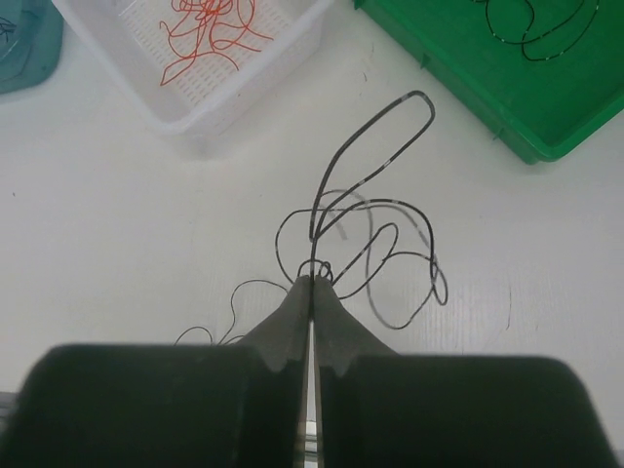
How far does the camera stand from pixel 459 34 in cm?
47.2

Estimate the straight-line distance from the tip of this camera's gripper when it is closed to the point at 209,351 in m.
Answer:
0.12

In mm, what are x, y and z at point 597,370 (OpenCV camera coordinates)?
(284, 135, 381)

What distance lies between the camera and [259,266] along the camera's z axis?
468 mm

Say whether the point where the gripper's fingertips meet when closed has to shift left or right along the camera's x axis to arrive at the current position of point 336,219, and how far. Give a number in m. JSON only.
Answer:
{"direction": "right", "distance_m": 0.027}

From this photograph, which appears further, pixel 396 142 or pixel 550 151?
pixel 396 142

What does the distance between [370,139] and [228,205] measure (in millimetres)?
199

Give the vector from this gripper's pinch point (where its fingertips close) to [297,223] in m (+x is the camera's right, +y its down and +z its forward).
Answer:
(-0.021, -0.035, 0.321)

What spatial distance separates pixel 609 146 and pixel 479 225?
0.17 m

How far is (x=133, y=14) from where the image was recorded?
570 millimetres

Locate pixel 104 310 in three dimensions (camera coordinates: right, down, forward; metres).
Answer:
(-0.276, 0.095, 0.491)

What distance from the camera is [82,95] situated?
22.50 inches

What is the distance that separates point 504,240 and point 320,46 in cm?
34.4

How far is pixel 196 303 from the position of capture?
1.551 ft

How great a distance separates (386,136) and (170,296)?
33.9 cm

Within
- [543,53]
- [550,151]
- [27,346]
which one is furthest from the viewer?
[27,346]

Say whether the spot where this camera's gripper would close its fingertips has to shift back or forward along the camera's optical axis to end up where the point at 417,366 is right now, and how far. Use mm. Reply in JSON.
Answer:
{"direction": "back", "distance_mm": 117}

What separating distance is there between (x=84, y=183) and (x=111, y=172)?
45mm

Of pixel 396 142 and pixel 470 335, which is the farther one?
pixel 396 142

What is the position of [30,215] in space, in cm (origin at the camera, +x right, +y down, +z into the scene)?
(-41.3, -3.1, 54.1)

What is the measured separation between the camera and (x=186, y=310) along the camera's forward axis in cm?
47.3

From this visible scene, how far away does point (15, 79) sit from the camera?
56.0cm

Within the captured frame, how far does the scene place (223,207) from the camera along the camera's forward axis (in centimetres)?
49.3

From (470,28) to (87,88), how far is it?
553 mm

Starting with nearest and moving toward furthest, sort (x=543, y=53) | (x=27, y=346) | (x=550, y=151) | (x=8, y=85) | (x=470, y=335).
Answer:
1. (x=550, y=151)
2. (x=470, y=335)
3. (x=543, y=53)
4. (x=27, y=346)
5. (x=8, y=85)

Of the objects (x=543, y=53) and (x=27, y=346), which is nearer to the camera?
(x=543, y=53)

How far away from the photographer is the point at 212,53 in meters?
0.53
